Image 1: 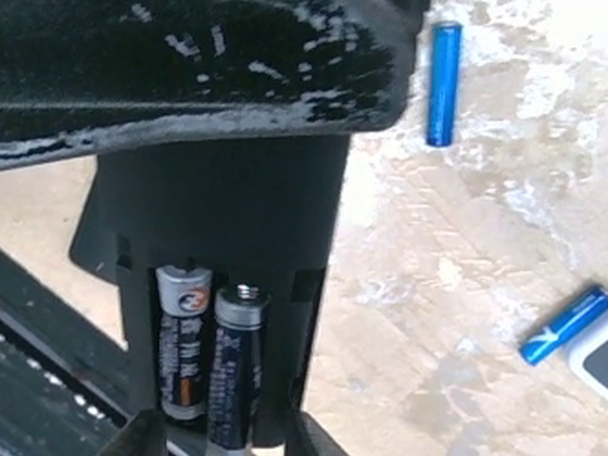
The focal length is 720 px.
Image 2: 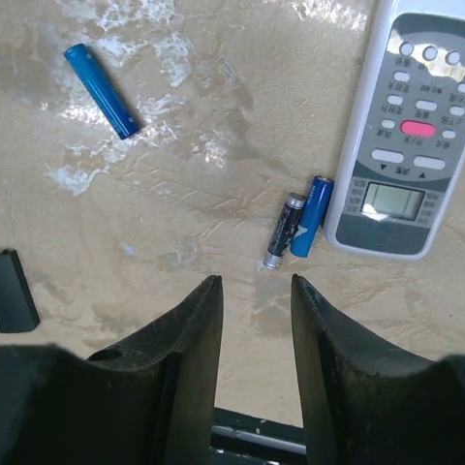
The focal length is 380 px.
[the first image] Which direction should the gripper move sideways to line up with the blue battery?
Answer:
Right.
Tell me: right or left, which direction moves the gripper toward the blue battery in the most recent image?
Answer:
Left.
